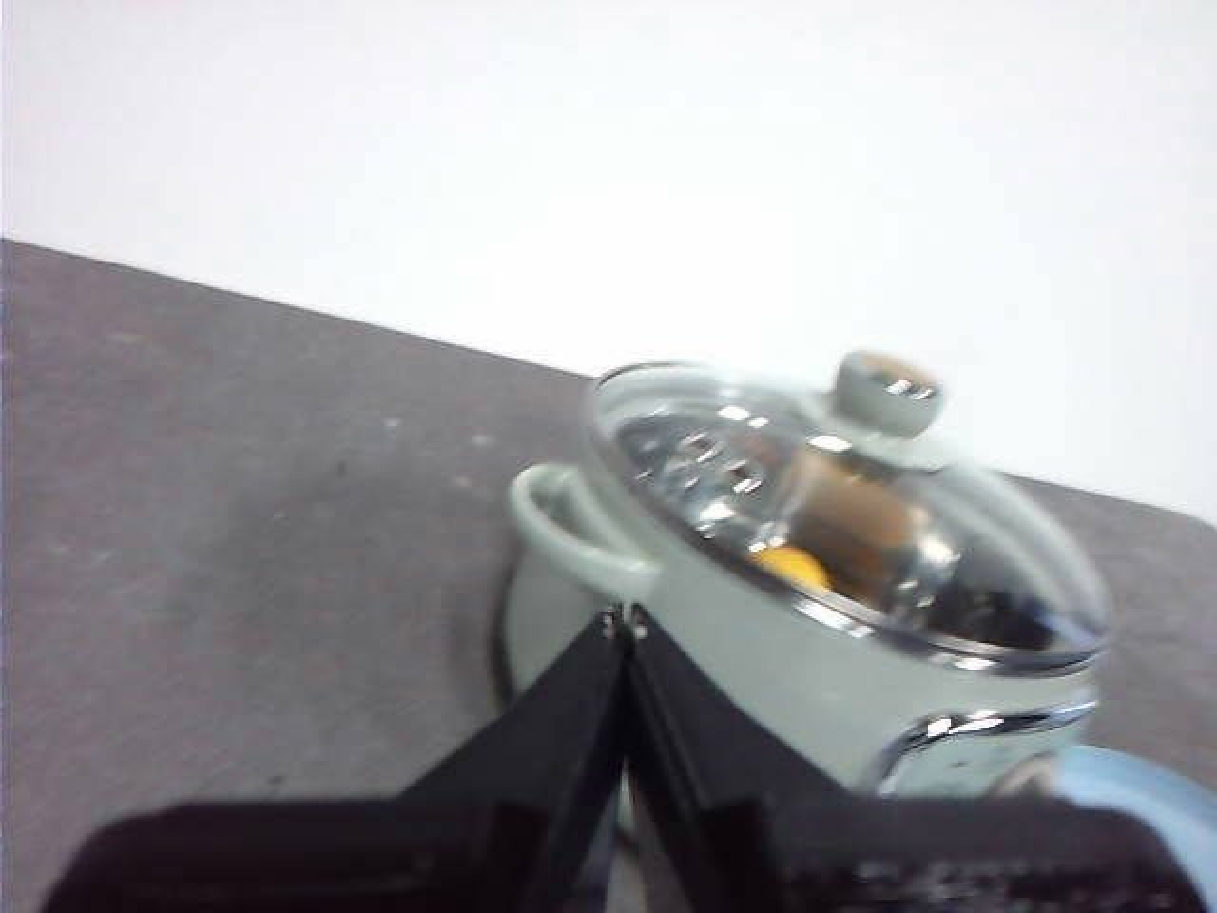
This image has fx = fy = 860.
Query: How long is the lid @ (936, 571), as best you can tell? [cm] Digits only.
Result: 23.1
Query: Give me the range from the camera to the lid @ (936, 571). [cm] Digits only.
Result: 44.3
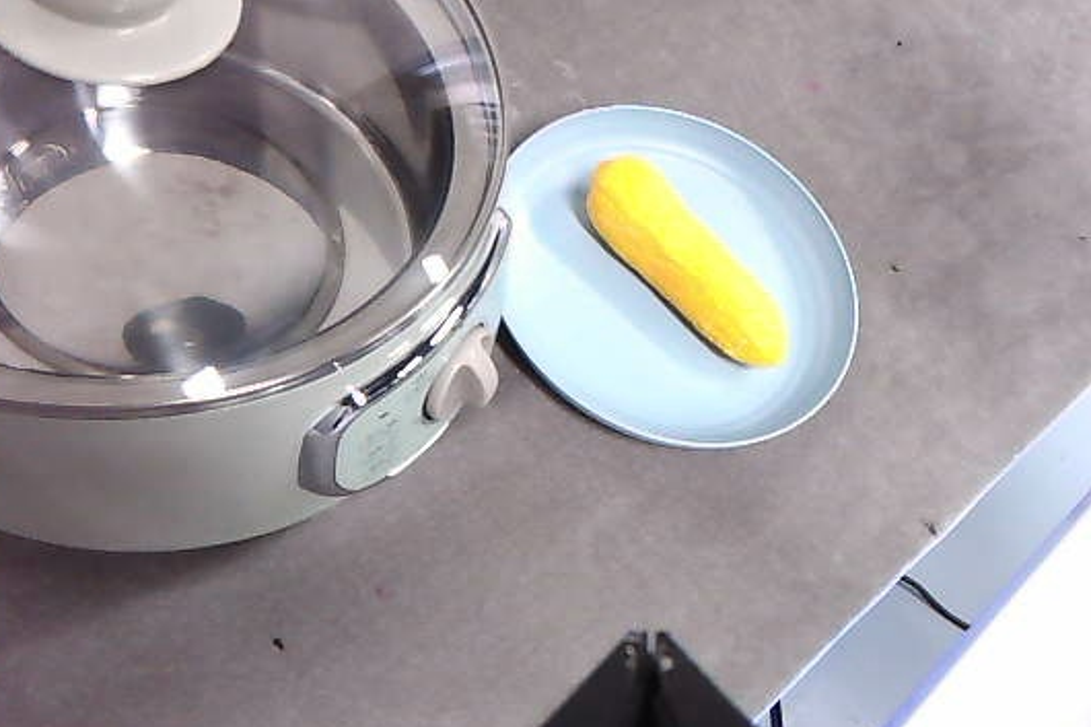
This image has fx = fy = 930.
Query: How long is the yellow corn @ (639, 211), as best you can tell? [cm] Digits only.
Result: 13.2
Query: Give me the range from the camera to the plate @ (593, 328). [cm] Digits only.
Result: 46.5
